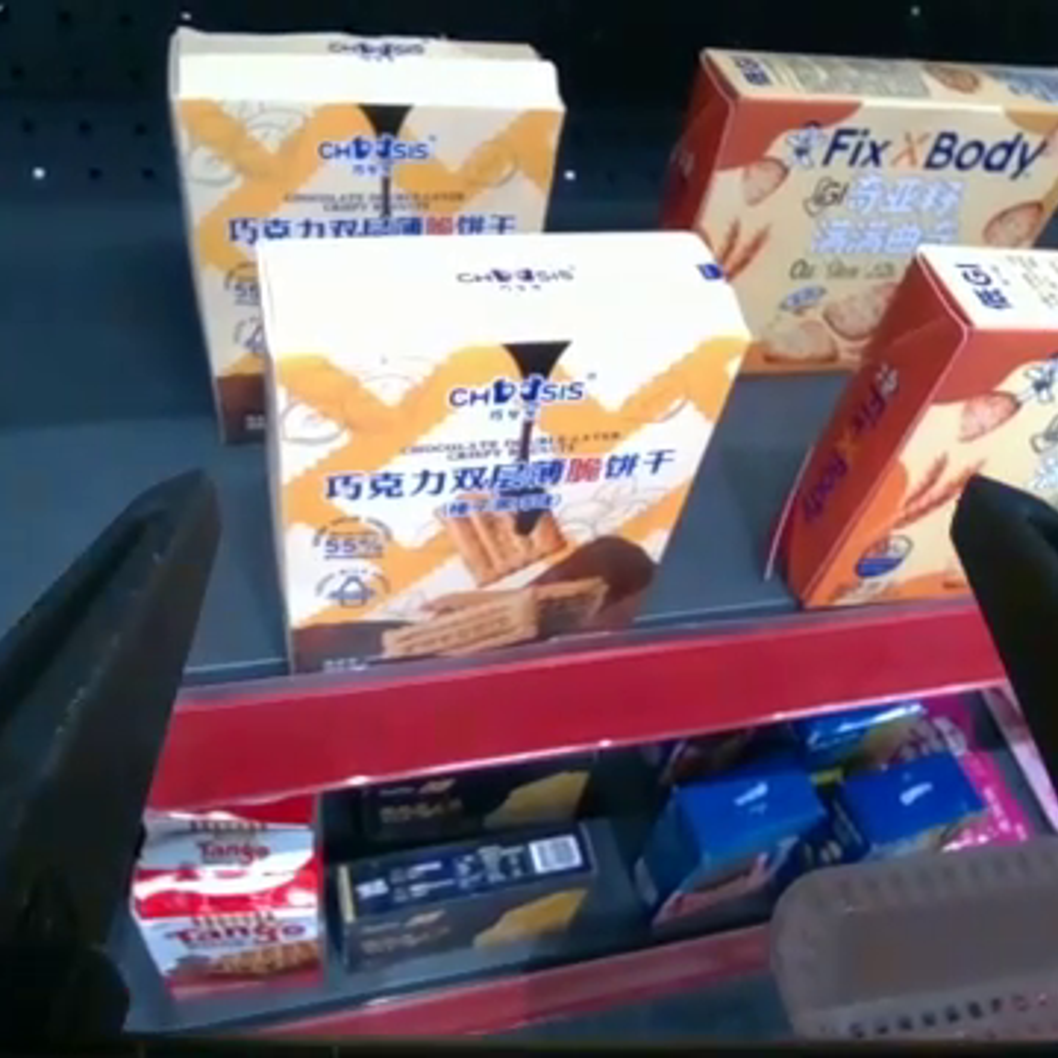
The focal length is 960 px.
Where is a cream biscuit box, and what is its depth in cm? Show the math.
Pixel: (486, 439)
Endpoints: (272, 456), (712, 433)
Span in pixels = sqrt((712 - 272)**2 + (456 - 433)**2) = 441 px
Physical span ~ 11.8 cm
Distance from the camera = focal length * physical span / span in pixels = 960 * 11.8 / 441 = 25.7 cm
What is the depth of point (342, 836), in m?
0.663
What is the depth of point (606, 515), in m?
0.282
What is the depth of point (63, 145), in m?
0.451
